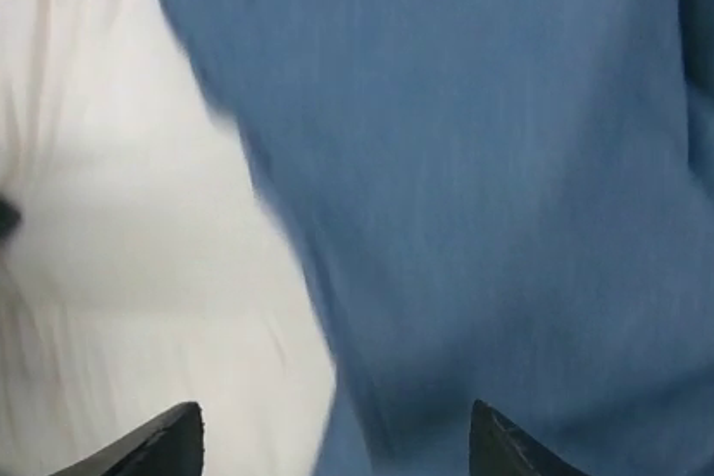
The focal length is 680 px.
The pillow at [52, 102] sits toward which compass direction, east or west, if this photo was taken with the camera level and looking north?
west
To tow the pillow at [52, 102] further from the centre of the photo, which side of it should the rope be tied to, right or left?
left
